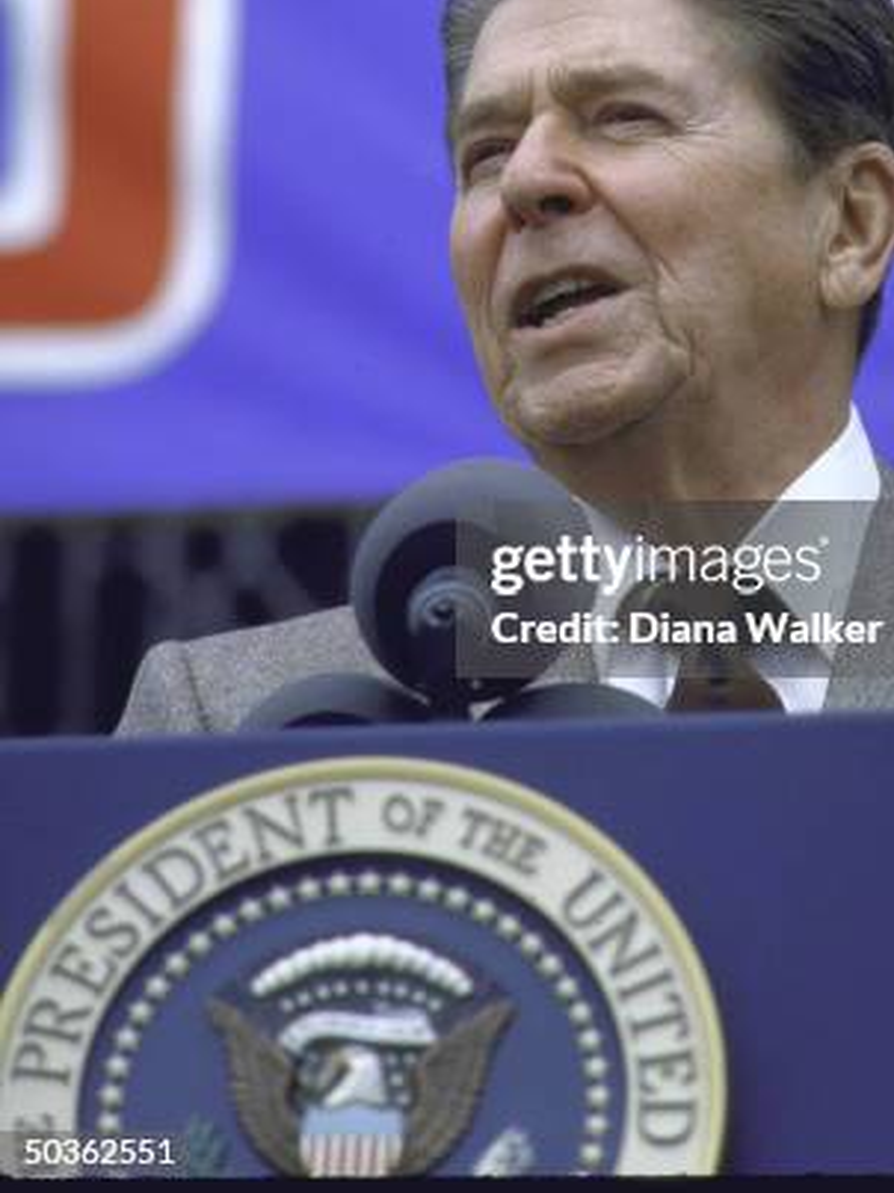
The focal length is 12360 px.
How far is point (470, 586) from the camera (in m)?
4.393
